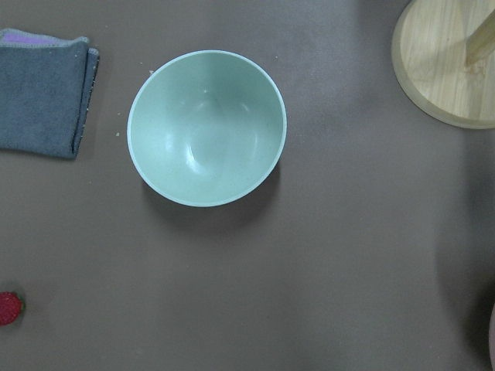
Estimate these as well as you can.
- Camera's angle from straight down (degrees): 10
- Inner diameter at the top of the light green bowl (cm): 12.6
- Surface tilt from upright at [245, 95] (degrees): 27
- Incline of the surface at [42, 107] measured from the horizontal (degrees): 3
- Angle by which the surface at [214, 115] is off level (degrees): 13
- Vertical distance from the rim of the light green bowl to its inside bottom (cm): 5.1
